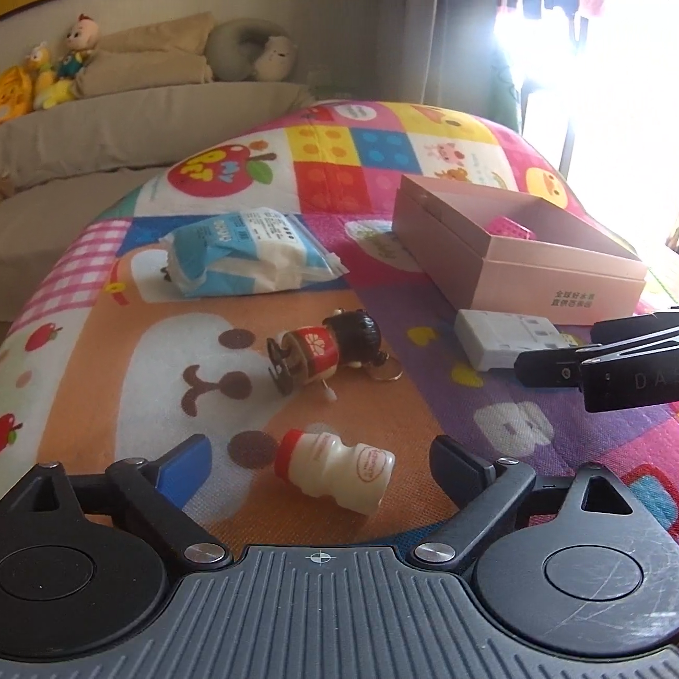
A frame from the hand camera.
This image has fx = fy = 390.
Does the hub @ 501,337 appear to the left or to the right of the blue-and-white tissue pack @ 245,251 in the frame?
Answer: Right.
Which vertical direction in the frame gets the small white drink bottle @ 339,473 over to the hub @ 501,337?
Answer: Up.
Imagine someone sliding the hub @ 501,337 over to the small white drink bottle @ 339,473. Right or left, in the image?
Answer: Left.
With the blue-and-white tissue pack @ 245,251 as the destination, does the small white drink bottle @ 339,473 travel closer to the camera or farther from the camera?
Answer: Farther.
